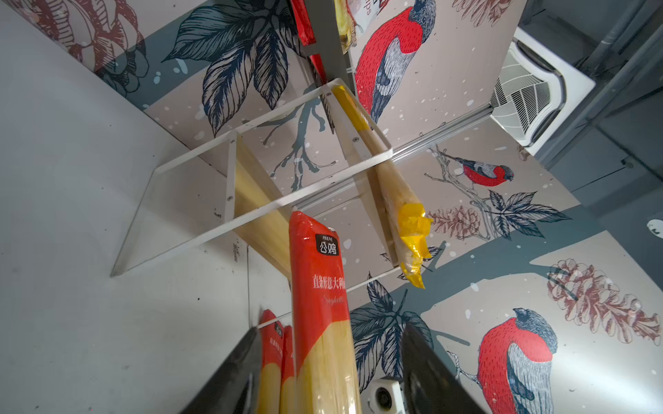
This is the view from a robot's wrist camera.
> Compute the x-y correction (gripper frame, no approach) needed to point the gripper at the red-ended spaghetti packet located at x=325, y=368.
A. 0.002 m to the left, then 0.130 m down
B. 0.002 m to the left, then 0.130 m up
A
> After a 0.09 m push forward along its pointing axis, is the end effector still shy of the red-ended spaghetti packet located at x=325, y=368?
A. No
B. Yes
A
